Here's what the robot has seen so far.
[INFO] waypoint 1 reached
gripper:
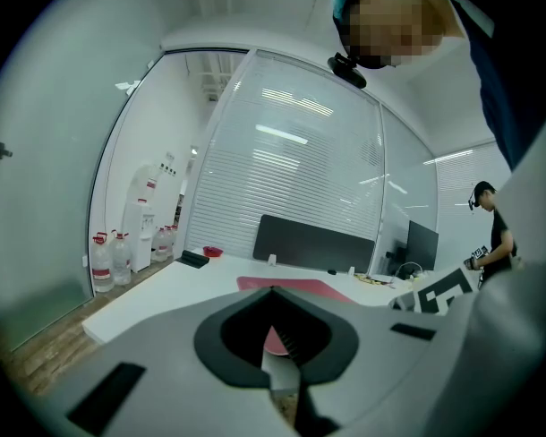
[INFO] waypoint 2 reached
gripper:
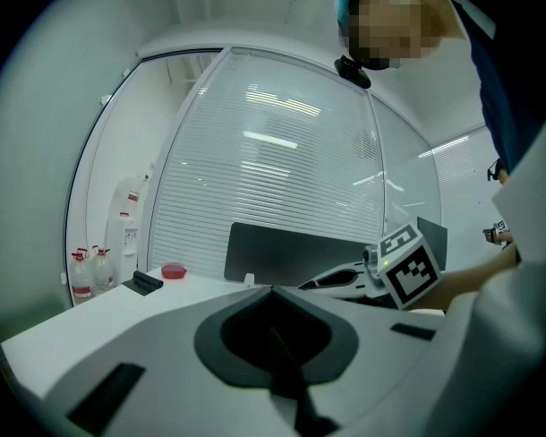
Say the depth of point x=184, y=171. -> 52.7 cm.
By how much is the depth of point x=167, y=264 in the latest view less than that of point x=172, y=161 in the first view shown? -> 144.9 cm.
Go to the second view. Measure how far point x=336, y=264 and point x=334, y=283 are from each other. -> 43.6 cm.
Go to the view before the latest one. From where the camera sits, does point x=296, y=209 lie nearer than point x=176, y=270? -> No.
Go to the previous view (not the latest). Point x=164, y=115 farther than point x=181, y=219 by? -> 71.5 cm.
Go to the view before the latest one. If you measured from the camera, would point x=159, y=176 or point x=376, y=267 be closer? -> Point x=376, y=267.
